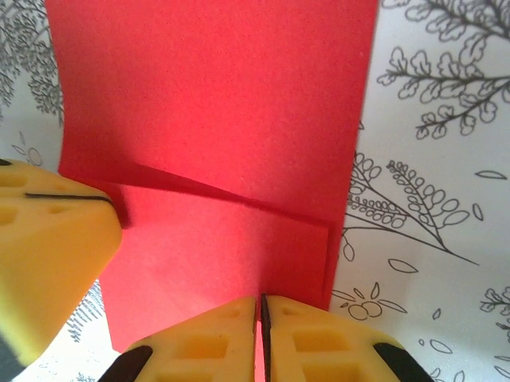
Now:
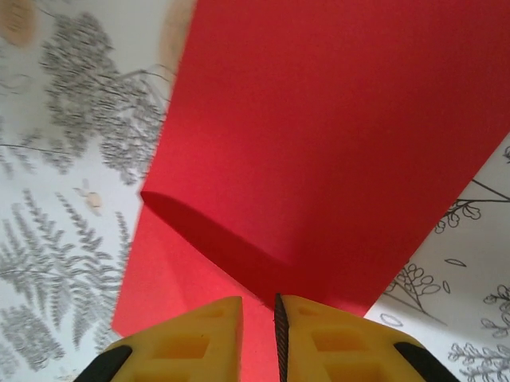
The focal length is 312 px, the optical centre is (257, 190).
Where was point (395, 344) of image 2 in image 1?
on the gripper
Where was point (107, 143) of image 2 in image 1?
[35, 81]
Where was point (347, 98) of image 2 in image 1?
out of view
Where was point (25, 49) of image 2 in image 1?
out of view
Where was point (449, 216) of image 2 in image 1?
[481, 107]
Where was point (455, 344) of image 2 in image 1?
[490, 290]
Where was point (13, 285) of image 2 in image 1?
out of view
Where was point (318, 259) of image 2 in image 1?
[302, 195]
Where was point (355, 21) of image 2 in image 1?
out of view
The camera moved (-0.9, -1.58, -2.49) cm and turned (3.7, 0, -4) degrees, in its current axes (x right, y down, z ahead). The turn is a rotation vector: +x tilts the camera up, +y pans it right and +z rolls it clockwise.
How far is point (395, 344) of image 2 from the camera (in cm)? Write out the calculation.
In image 1: it moves with the camera, so can't triangulate
Estimated depth ≈ 6.2 cm
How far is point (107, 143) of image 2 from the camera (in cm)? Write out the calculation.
In image 1: (35, 81)
Lens distortion: small
With the camera's turn undone = (35, 81) rotated by (-3.7, 0, 4) degrees = (47, 88)
Shift in x = 47 - 107 = -60 px
Pixels from centre = 47 - 257 = -210 px
Depth = (focal length × move right - pixels from centre × move ahead) / shift = (312 × (-0.9) - (-210) × (-2.49)) / (-60) = (-280.8 - 522.9) / (-60) = -803.7 / (-60) = 13.4 cm
